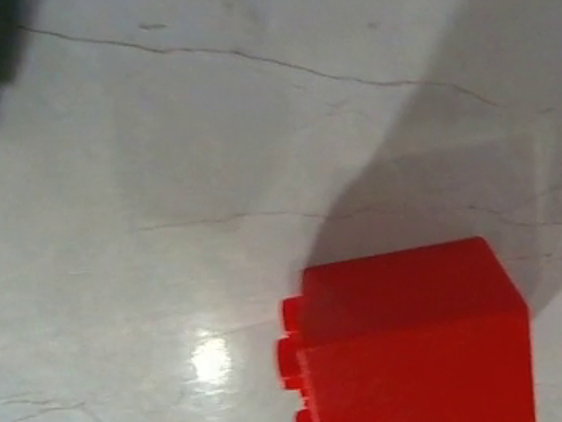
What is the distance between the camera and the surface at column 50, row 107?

12.2cm

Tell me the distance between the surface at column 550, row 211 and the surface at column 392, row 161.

3.4cm

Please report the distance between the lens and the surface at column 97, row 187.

12.7cm

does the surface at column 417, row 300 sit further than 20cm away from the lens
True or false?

False

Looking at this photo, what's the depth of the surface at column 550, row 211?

12.3cm

